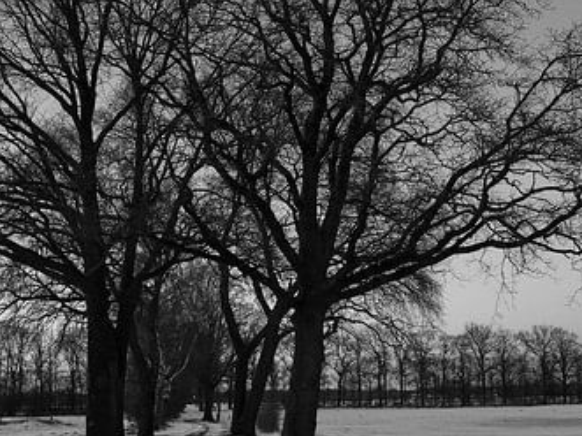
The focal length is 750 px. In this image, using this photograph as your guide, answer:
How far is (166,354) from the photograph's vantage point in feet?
159

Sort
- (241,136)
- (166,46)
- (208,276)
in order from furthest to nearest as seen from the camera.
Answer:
(208,276)
(166,46)
(241,136)

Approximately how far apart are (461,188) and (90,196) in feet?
24.8

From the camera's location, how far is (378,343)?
24665 millimetres

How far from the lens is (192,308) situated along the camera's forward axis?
44333 millimetres

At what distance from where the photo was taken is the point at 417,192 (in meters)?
16.8

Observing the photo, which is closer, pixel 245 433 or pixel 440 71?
pixel 440 71

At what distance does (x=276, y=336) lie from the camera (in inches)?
1134

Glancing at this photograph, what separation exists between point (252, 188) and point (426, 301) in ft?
31.6

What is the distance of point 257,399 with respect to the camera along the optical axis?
31982 mm

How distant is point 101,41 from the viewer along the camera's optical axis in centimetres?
1766

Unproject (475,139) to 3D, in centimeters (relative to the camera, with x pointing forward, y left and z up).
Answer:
(1560, -355, 152)

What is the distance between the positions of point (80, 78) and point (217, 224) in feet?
17.7

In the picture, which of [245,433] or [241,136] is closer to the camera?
[241,136]

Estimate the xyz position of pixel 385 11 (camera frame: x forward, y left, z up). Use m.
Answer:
(15.48, -1.79, 4.05)

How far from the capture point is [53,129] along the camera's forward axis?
68.3 feet

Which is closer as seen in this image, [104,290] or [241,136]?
[241,136]

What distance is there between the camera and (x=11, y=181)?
15512 mm

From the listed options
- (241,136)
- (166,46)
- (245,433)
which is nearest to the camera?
(241,136)

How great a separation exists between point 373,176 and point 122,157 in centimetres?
658

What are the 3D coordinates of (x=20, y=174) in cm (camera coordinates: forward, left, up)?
(1622, 604, 97)

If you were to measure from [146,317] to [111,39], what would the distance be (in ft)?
61.9

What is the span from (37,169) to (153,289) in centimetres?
1166
